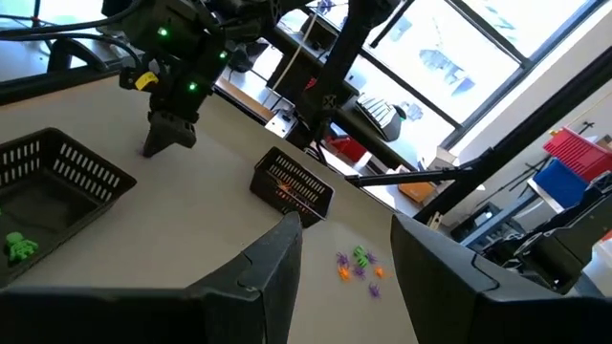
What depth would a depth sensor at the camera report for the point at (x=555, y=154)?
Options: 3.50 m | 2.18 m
2.18 m
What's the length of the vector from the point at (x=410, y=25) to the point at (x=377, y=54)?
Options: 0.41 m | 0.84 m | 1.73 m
0.41 m
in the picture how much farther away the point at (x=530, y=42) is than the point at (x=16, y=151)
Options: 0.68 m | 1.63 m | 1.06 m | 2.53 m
2.53 m
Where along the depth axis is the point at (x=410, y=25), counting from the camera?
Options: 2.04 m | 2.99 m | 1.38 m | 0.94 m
2.99 m
